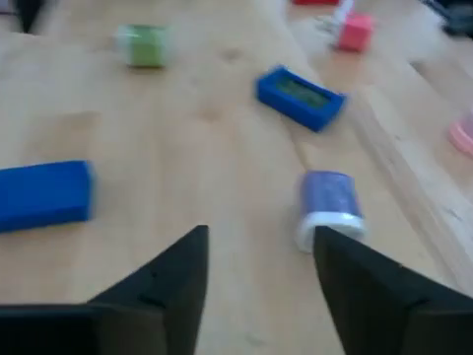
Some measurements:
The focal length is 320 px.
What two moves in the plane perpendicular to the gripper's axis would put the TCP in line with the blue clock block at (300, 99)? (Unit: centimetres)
4.0 cm to the right, 3.2 cm up

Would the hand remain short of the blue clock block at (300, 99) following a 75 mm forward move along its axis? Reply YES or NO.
YES

